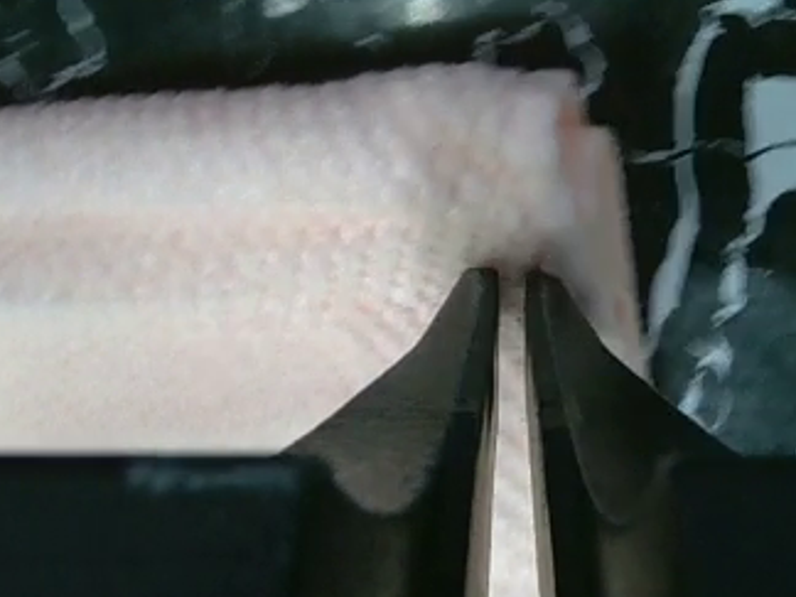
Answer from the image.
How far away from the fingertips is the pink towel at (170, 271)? 0.059 metres
